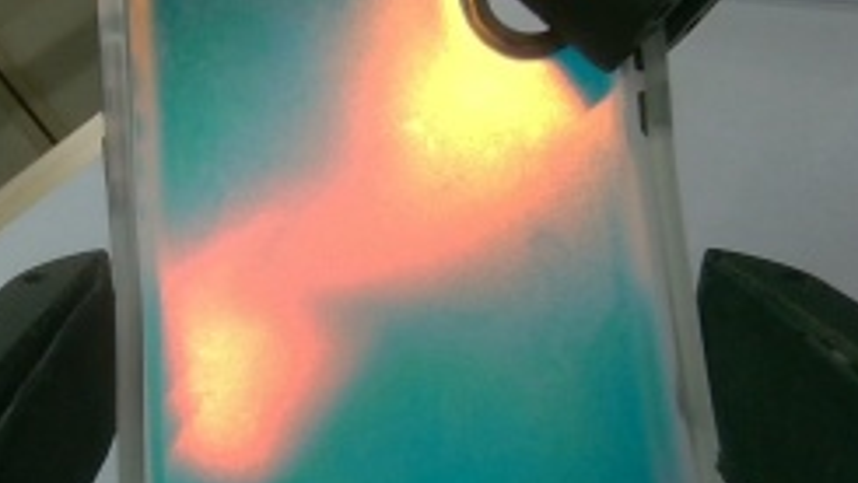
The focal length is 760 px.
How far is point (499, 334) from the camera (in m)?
0.091
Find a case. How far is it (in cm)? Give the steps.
Position in the image: (411, 316)
Edge pixels: (115, 260), (658, 240)
Size in the image = √((658 - 115)² + (260 - 240)²) = 543 px
Real size ≈ 6.4 cm
Distance = focal length × real size / size in the image = 760 × 6.4 / 543 = 9.0 cm
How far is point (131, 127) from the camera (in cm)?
9.3
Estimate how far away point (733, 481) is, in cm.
8.7
